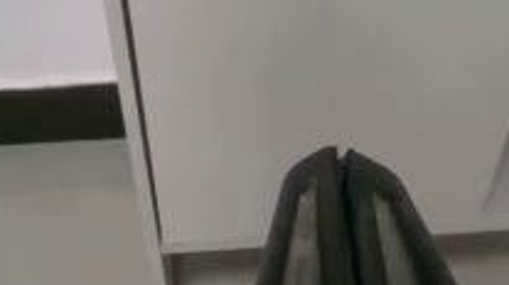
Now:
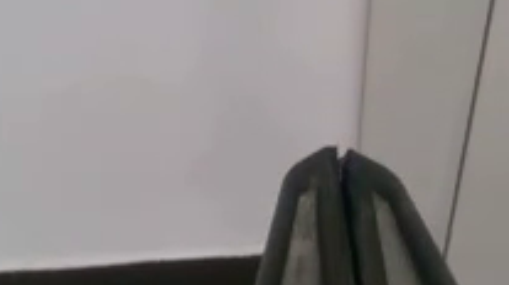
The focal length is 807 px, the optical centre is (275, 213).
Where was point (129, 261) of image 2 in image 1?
out of view
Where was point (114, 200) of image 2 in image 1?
out of view
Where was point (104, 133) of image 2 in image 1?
out of view
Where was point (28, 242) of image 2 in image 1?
out of view
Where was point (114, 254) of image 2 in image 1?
out of view
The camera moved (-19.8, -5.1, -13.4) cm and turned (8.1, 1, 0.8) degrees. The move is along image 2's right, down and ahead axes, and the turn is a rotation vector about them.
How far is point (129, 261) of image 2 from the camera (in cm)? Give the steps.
Match in image 1: out of view, so can't triangulate
Depth by eye ≈ 81.0 cm
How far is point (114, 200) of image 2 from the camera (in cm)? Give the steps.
Match in image 1: out of view, so can't triangulate
Depth by eye ≈ 76.4 cm
